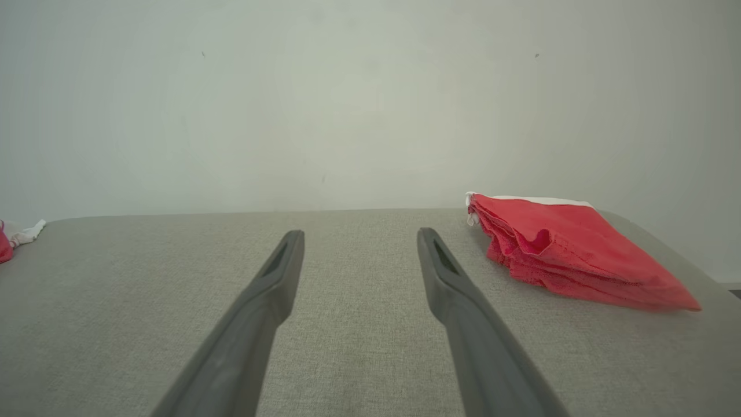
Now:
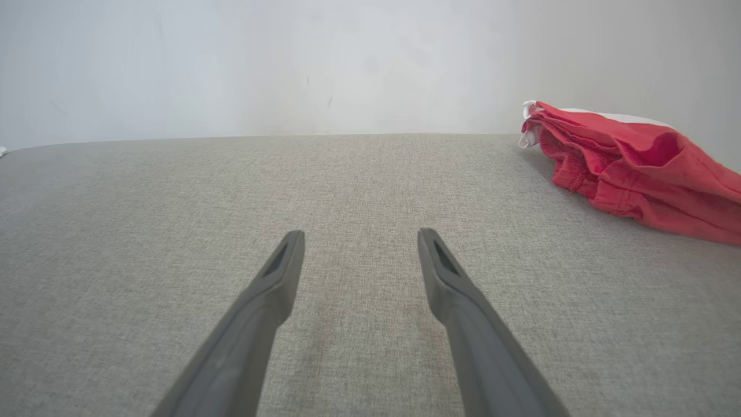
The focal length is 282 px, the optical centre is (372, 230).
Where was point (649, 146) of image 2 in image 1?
[534, 238]
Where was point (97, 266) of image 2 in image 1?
[139, 330]
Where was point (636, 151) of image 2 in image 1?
[527, 241]
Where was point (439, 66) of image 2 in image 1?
[411, 151]
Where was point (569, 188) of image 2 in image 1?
[497, 262]
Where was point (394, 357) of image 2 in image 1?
[349, 396]
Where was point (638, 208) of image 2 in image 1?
[540, 280]
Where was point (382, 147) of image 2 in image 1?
[360, 226]
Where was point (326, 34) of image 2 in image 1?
[320, 129]
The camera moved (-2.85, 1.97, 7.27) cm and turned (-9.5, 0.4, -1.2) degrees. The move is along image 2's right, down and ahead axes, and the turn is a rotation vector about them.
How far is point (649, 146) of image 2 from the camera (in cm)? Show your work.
Match in image 1: (534, 238)
Lens distortion: too large to triangulate
Depth ≈ 15.7 cm
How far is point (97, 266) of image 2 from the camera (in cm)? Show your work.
Match in image 1: (139, 330)
Lens distortion: too large to triangulate
Depth ≈ 17.4 cm
